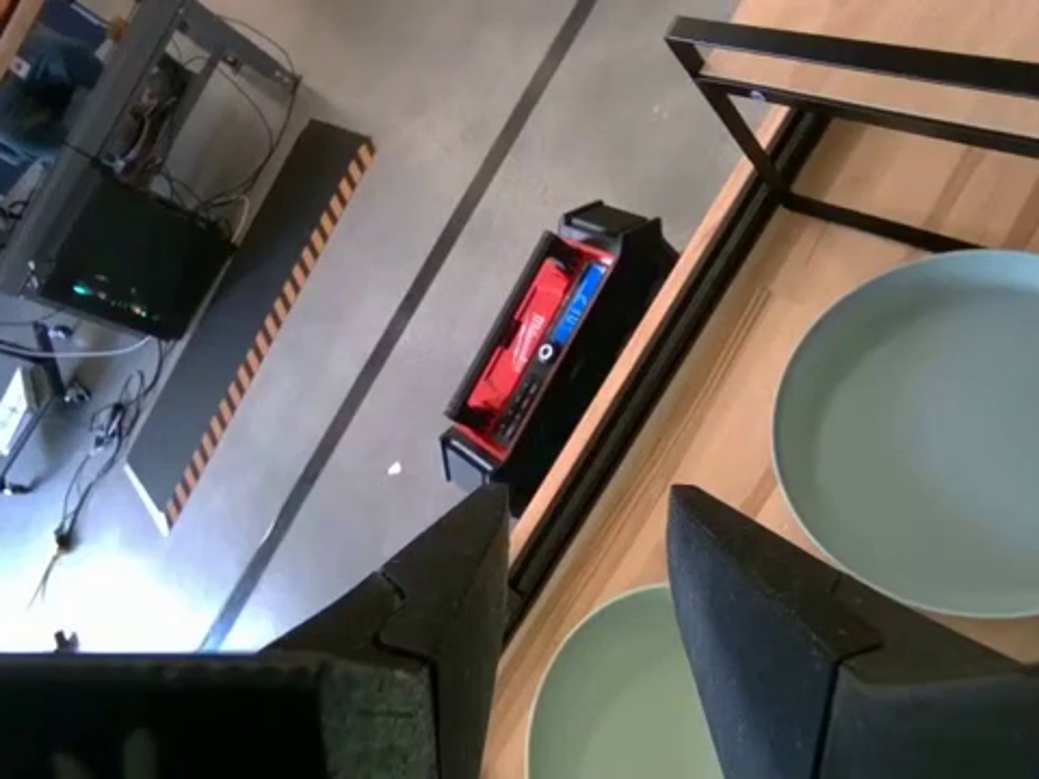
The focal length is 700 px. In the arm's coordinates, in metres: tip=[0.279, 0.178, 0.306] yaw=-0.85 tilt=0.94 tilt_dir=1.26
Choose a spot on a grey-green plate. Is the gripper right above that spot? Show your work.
Grey-green plate: pixel (996, 414)
Going straight down, the gripper lands at: (926, 645)
Offset right in the image ≈ 0.057 m
Offset up in the image ≈ 0.110 m
Image right, in the arm's axes = (cos(yaw), sin(yaw)) = (cos(-0.85), sin(-0.85)) = (0.660, -0.751)
Image up, in the arm's axes = (-sin(yaw), cos(yaw)) = (0.751, 0.660)
Move = offset right × image right + offset up × image up = 0.057 × (0.660, -0.751) + 0.110 × (0.751, 0.660) = (0.120, 0.030) m
Target = tip + move = (0.279, 0.178) + (0.120, 0.030) = (0.399, 0.208) m
Distance to move = √(0.120² + 0.030²) = 0.124 m
Lined up (within 0.02 m)? 0.124 ≥ 0.02, so no
